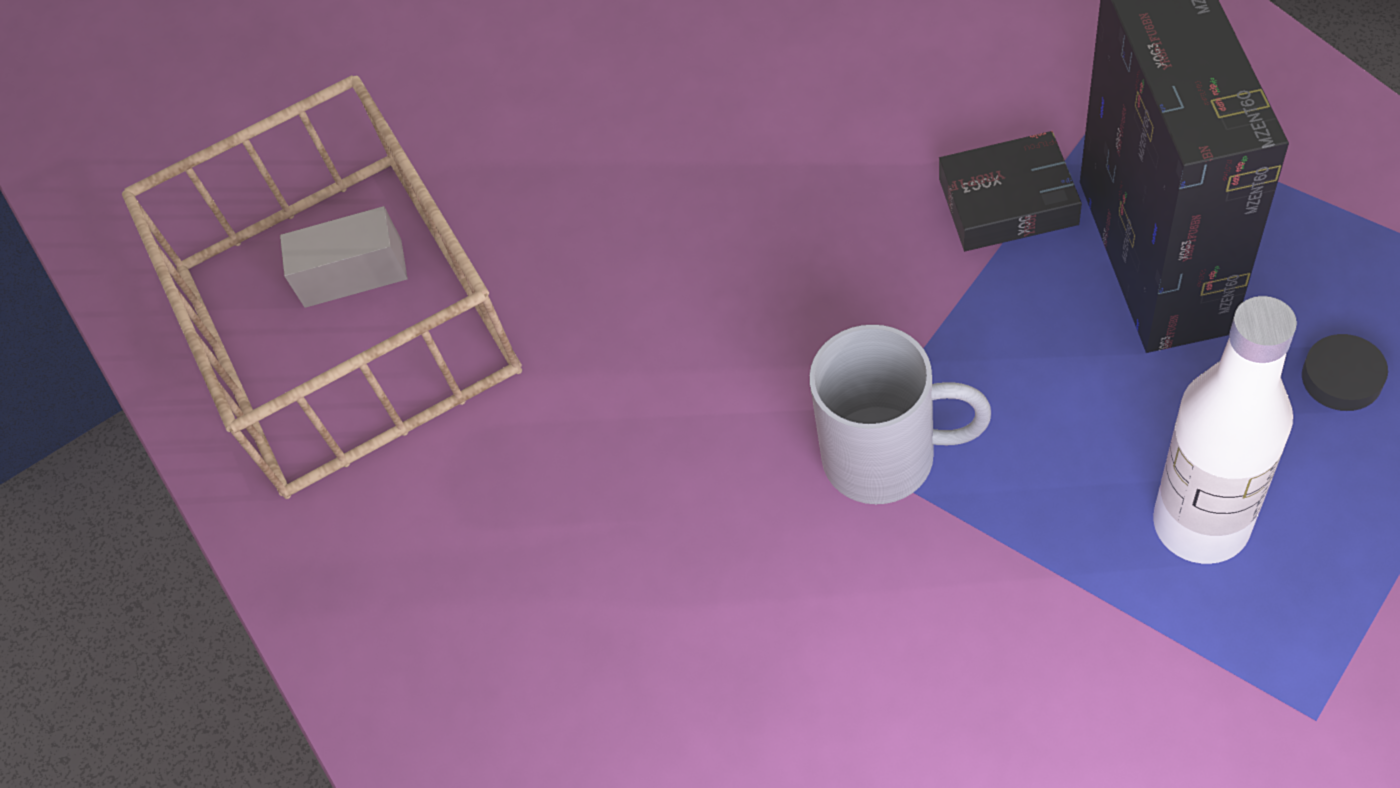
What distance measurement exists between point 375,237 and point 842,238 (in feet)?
1.14

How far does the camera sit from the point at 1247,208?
36.09 inches

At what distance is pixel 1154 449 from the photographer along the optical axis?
3.295 ft

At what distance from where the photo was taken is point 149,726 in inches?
72.33

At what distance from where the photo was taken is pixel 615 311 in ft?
3.68

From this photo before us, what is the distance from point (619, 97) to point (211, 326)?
0.36 meters

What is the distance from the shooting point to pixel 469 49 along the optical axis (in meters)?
1.28

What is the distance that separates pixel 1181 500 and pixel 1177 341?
0.16 m

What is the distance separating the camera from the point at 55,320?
1.91 metres

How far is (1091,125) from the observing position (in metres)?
1.05

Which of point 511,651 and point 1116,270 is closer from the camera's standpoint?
point 511,651

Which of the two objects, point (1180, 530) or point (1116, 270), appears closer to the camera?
point (1180, 530)

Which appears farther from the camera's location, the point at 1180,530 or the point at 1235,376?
the point at 1180,530

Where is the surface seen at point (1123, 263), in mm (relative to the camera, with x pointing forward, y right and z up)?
(1048, 290, 89)

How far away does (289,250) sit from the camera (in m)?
1.14

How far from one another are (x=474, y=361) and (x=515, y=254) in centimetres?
9.7

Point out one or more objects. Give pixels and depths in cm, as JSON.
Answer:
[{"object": "box", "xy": [1178, 164], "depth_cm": 88.0}, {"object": "bottle", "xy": [1228, 439], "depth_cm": 83.6}]

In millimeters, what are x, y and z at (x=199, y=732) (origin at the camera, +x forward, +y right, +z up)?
(1824, -597, -404)
